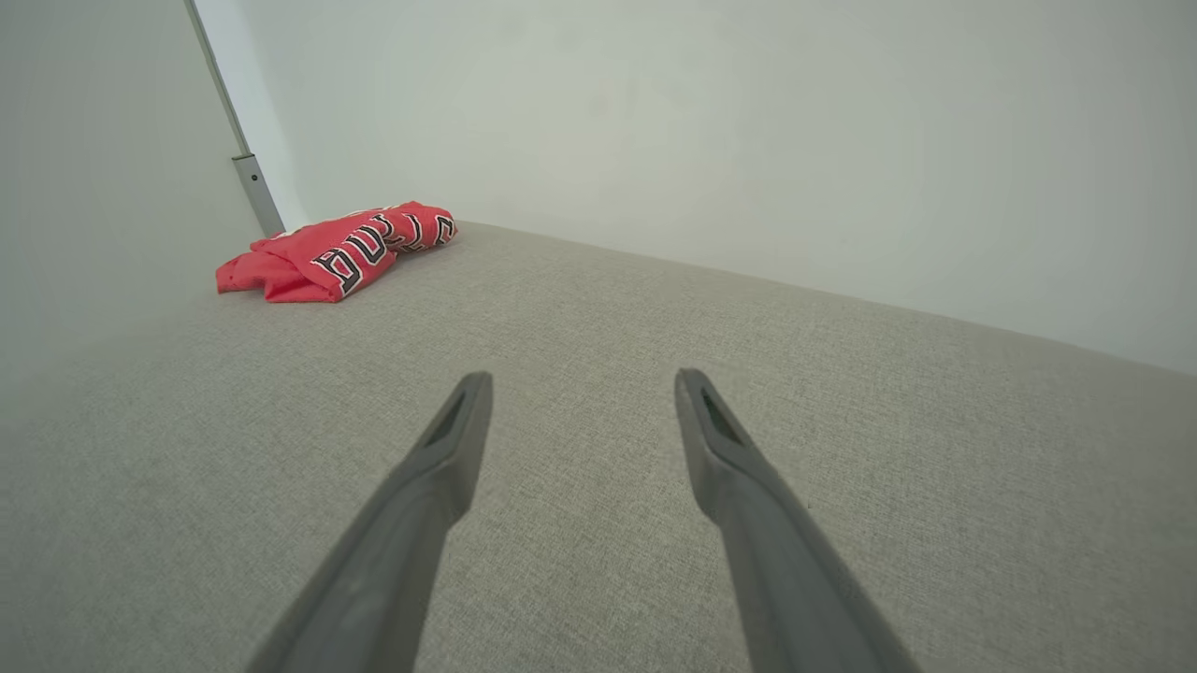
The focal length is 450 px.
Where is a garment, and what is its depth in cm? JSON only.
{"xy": [322, 260], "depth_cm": 38.6}
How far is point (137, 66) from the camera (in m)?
0.739
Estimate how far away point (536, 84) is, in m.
0.598
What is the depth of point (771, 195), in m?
0.512
